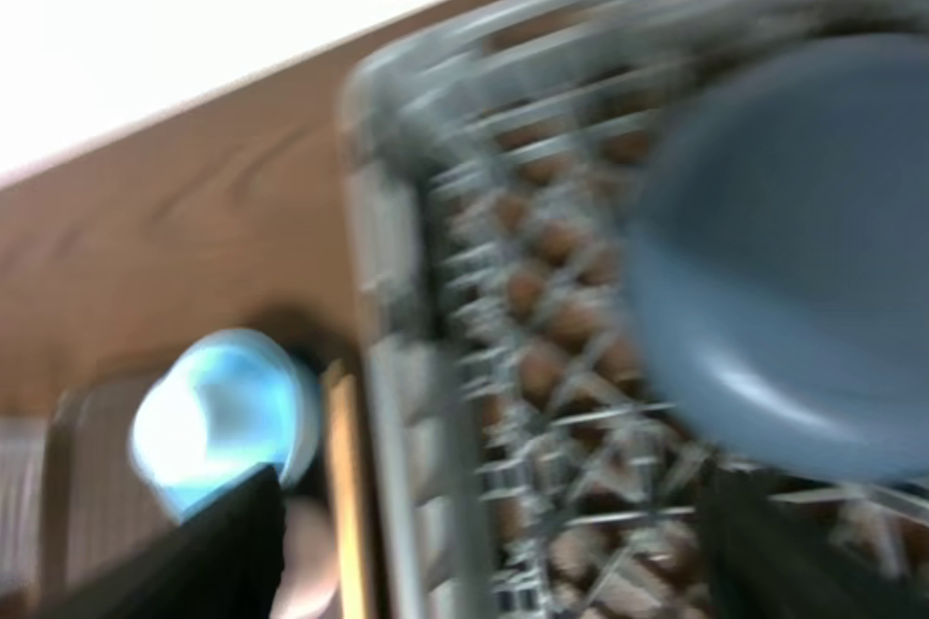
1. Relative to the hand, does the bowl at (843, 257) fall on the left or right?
right
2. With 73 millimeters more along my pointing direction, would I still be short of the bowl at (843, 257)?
Yes.
